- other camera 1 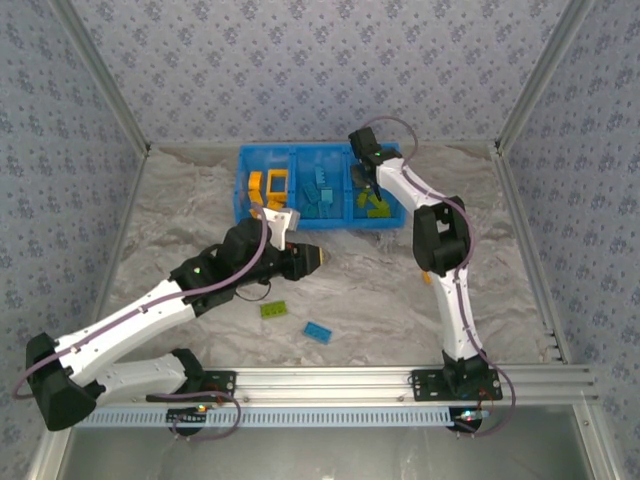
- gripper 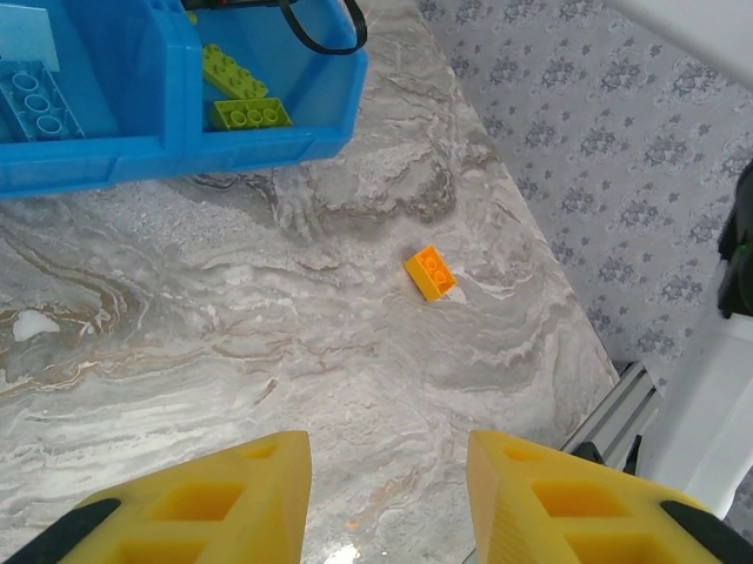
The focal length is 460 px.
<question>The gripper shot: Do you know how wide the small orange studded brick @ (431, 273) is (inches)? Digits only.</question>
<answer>1.5</answer>
